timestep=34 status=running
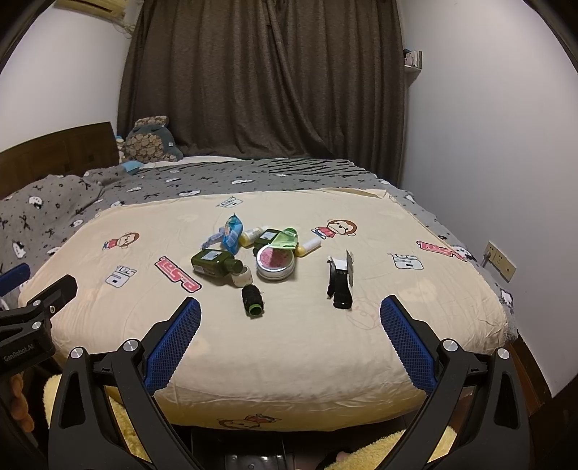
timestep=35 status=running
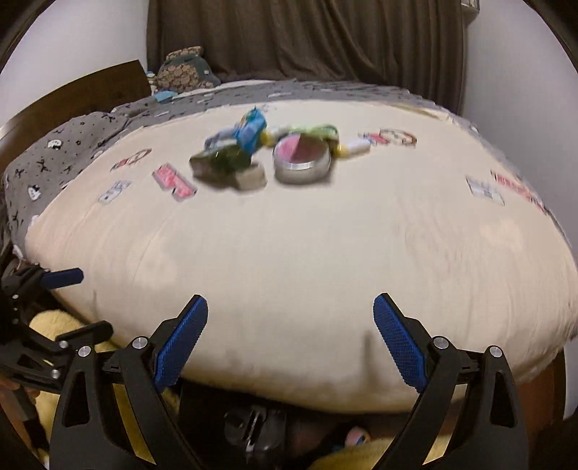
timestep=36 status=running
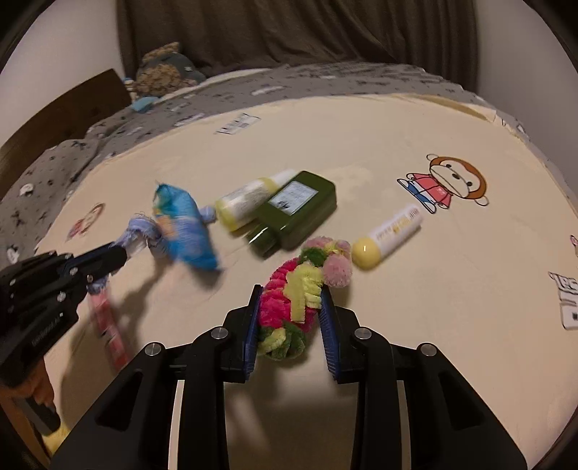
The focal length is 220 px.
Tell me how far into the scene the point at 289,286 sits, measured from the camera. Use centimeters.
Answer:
10.7 centimetres
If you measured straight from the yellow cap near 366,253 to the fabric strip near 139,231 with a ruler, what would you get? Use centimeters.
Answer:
17.0 centimetres
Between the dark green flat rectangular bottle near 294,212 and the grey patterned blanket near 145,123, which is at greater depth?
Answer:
The grey patterned blanket
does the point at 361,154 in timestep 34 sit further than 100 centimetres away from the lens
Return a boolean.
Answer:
True
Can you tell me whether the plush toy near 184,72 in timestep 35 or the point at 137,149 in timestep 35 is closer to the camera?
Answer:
The point at 137,149 in timestep 35
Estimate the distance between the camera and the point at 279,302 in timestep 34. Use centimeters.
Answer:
33.0 centimetres
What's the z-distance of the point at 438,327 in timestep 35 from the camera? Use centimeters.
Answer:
12.4 centimetres
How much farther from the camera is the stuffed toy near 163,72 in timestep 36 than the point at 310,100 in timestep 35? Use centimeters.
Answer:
45.8 centimetres
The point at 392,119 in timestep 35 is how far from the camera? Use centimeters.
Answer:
43.4 centimetres
